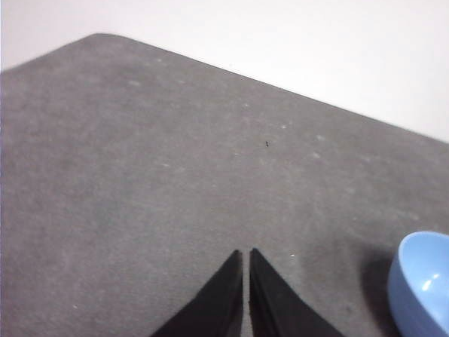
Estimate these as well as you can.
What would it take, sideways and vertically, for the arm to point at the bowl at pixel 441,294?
Right: 0.173 m, down: 0.134 m.
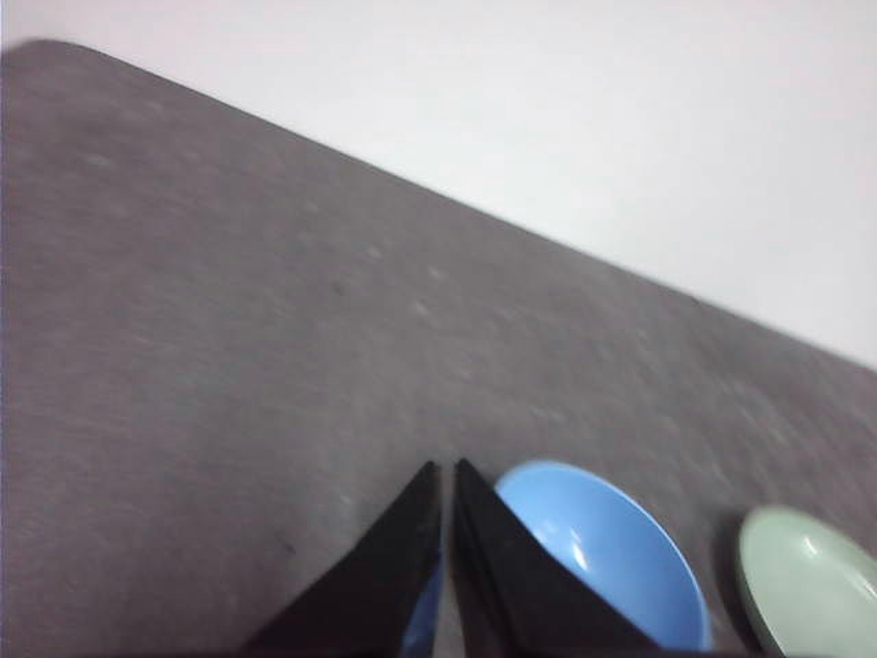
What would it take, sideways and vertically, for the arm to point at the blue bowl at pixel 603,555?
Right: 0.094 m, down: 0.194 m.
